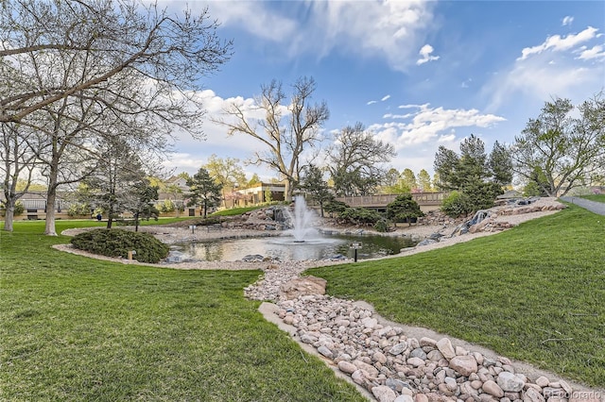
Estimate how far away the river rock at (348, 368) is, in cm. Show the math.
Opposite edges: (337, 362), (355, 371)
True size ≈ 16.1 cm
Apparent size = √((355 − 337)² + (371 − 362)²) = 20 px
Focal length ≈ 280 px
Depth = focal length × true size ÷ apparent size = 280 × 16.1 ÷ 20 = 225.4 cm
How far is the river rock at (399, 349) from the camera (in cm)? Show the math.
Opposite edges: (388, 352), (407, 344)
True size ≈ 19.4 cm
Apparent size = √((407 − 388)² + (352 − 344)²) = 21 px
Depth = focal length × true size ÷ apparent size = 280 × 19.4 ÷ 21 = 258.7 cm
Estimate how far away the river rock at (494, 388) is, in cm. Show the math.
Opposite edges: (482, 384), (503, 394)
True size ≈ 16.9 cm
Apparent size = √((503 − 482)² + (394 − 384)²) = 23 px
Depth = focal length × true size ÷ apparent size = 280 × 16.9 ÷ 23 = 205.7 cm
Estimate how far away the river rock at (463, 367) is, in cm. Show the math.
Opposite edges: (449, 365), (477, 365)
True size ≈ 23.2 cm
Apparent size = 477 − 449 = 28 px
Depth = focal length × true size ÷ apparent size = 280 × 23.2 ÷ 28 = 232.0 cm
